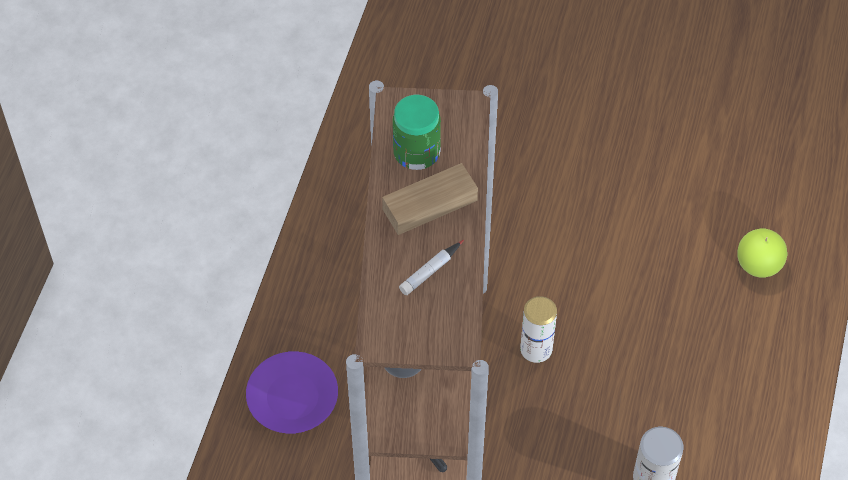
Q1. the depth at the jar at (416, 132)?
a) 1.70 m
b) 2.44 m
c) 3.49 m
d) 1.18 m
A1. b

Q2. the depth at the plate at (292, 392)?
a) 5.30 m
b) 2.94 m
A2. b

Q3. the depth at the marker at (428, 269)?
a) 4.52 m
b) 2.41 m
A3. b

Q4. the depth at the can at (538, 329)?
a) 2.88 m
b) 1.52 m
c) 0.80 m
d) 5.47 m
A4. a

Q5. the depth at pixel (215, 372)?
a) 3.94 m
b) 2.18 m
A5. a

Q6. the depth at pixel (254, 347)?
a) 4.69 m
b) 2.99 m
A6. b

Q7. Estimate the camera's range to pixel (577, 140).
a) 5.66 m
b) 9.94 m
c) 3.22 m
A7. c

